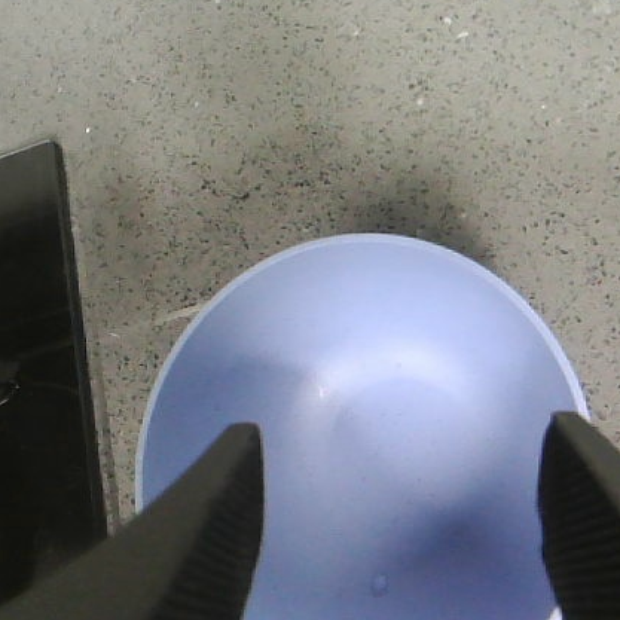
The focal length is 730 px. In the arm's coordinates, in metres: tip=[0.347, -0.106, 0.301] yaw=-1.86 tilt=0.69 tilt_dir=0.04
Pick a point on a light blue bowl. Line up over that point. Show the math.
Light blue bowl: pixel (399, 381)
Spot straight below the gripper: (521, 476)
Gap right in the picture ≈ -0.049 m
Gap up in the picture ≈ 0.039 m
Picture right, in the arm's axes = (cos(yaw), sin(yaw)) = (cos(-1.86), sin(-1.86)) = (-0.285, -0.958)
Picture up, in the arm's axes = (-sin(yaw), cos(yaw)) = (0.958, -0.285)
Move = gap right × picture right + gap up × picture up = -0.049 × (-0.285, -0.958) + 0.039 × (0.958, -0.285) = (0.051, 0.036) m
Goal = tip + move = (0.347, -0.106) + (0.051, 0.036) = (0.398, -0.070) m
Length of the move = √(0.051² + 0.036²) = 0.062 m
Lined up before moving (within 0.02 m)? 0.062 ≥ 0.02, so no
